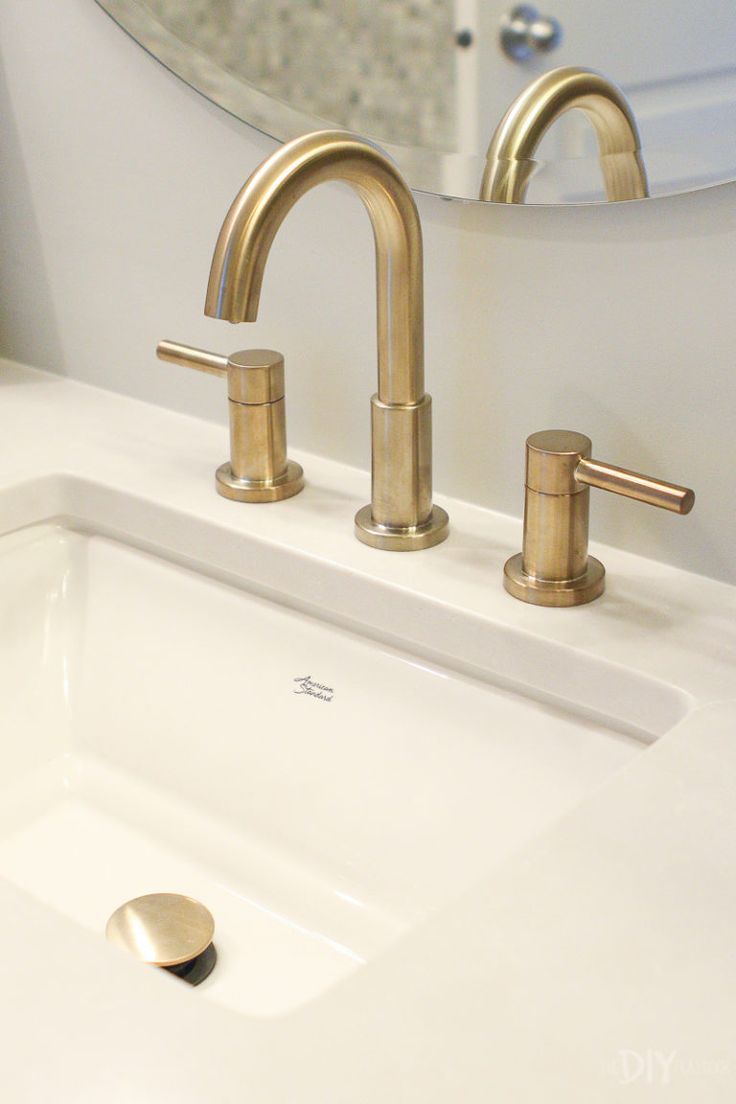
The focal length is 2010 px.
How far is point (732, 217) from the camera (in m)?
1.021
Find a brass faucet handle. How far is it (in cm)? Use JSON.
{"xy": [567, 518], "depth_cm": 105.5}
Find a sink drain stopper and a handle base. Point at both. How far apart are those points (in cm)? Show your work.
Sink drain stopper: pixel (167, 934), depth ≈ 102.4 cm
Handle base: pixel (554, 586), depth ≈ 106.5 cm
Difference across the image ≈ 26.7 cm
Depth difference = 106.5 - 102.4 = 4.1 cm
Straight-line distance = √(difference across the image² + depth difference²) = √(26.7² + 4.1²) = 27.0 cm
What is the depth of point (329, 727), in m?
1.106
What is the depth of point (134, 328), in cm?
133.8
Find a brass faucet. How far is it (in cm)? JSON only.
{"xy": [396, 316], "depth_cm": 108.0}
